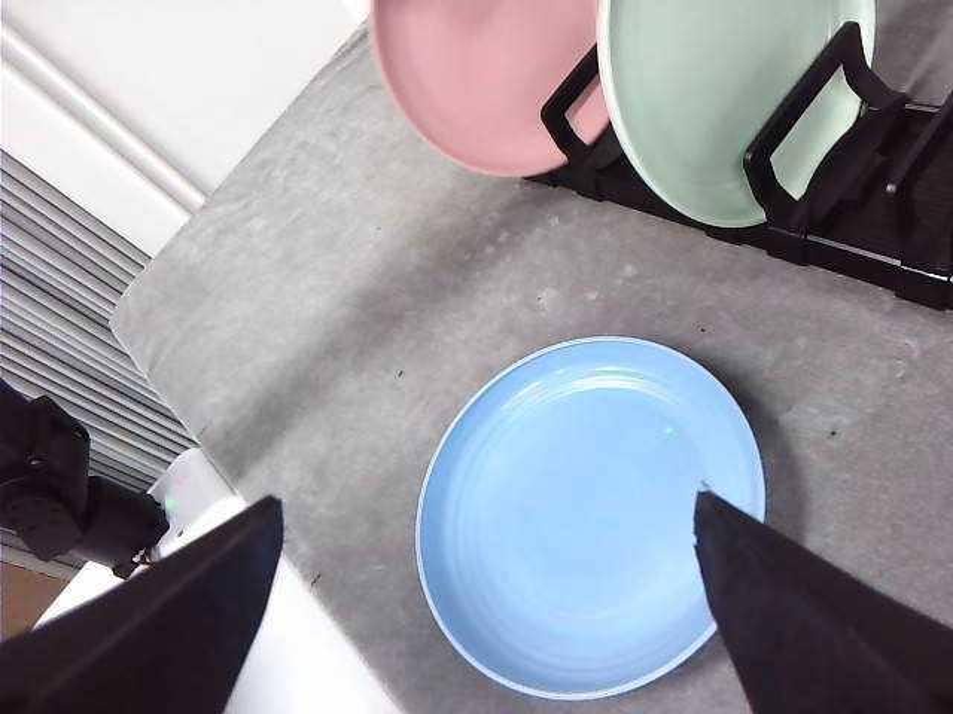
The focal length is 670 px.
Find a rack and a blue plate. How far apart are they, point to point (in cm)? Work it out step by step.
Rack: at (871, 219), depth ≈ 37.0 cm
Blue plate: at (560, 576), depth ≈ 36.0 cm
Difference in the image plane ≈ 25.9 cm
Depth difference = 37.0 − 36.0 = 1.0 cm
Straight-line distance = √(difference in the image plane² + depth difference²) = √(25.9² + 1.0²) = 25.9 cm
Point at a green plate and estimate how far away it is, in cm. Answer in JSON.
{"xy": [696, 73], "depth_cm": 37.2}
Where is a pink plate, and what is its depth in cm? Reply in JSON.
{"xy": [471, 67], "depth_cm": 49.2}
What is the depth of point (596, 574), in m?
0.35
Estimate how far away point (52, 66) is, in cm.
123.8
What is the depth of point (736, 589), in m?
0.10
